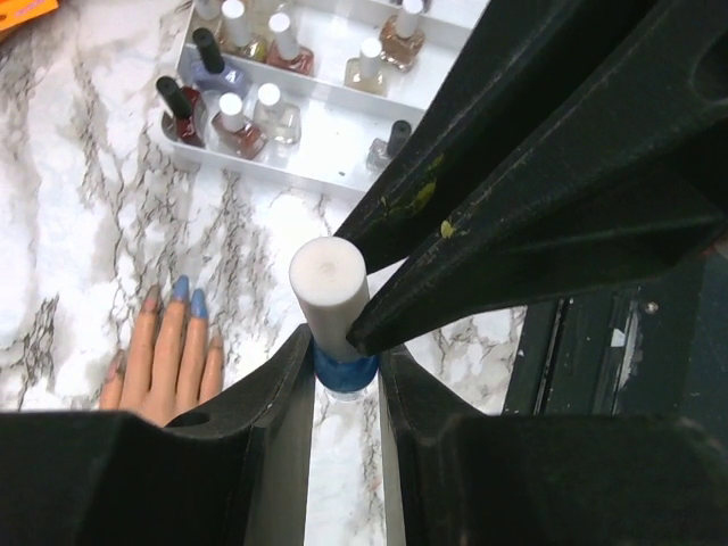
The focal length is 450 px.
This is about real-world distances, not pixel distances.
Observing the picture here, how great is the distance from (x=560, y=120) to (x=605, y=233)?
0.03 metres

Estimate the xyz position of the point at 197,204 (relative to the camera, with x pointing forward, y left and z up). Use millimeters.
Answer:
(365, 139, 61)

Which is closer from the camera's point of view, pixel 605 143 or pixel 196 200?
pixel 605 143

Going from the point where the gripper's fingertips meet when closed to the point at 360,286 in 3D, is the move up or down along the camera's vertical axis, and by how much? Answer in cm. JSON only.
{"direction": "up", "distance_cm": 1.7}

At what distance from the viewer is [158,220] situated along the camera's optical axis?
360mm

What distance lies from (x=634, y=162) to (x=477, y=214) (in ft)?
0.08

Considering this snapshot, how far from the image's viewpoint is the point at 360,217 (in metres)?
0.10

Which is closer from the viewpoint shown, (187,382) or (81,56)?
(187,382)

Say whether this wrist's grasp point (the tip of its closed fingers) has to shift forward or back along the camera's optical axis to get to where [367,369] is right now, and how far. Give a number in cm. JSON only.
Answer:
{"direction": "back", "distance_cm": 2.4}

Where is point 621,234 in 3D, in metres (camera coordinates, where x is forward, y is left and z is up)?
(0.087, -0.050, 0.009)

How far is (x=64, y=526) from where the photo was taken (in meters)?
0.03

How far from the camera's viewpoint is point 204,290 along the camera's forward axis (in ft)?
1.18

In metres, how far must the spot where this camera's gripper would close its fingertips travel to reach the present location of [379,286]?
0.23

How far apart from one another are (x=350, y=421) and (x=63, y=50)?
38.6 cm

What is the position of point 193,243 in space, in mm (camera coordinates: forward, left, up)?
(362, 141, 28)

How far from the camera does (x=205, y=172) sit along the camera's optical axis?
1.206ft

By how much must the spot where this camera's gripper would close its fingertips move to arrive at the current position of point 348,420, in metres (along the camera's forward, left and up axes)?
(0.217, 0.009, -0.098)

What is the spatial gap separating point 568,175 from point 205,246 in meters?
0.34

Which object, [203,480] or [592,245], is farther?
[592,245]

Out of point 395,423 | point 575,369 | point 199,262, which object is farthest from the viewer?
point 575,369

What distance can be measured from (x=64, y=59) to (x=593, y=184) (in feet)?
1.44

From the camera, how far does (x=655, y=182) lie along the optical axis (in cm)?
8.9

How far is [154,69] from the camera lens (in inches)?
14.53

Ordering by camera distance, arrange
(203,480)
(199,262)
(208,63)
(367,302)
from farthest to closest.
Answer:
(199,262), (208,63), (367,302), (203,480)

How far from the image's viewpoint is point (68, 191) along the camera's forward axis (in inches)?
13.93

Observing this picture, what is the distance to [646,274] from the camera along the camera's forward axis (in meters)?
0.10

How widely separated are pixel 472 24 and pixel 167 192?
0.31 meters
